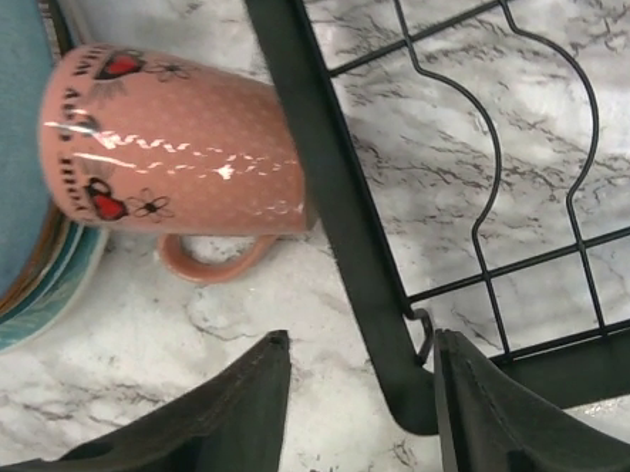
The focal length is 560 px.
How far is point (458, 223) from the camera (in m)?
0.23
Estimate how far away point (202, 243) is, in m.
0.26
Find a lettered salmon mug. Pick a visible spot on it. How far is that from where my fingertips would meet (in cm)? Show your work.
Where the fingertips would meet: pixel (366, 344), depth ≈ 14.9 cm
Lettered salmon mug: pixel (164, 145), depth ≈ 18.3 cm
Ahead = object depth − fingertip depth = 18.3 − 14.9 = 3.4 cm
Right of the fingertips ≈ -6.8 cm
Down from the fingertips ≈ -6.1 cm
Straight-line distance = √(ahead² + right² + down²) = √(3.4² + (-6.8)² + (-6.1)²) = 9.7 cm
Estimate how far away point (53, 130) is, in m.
0.18
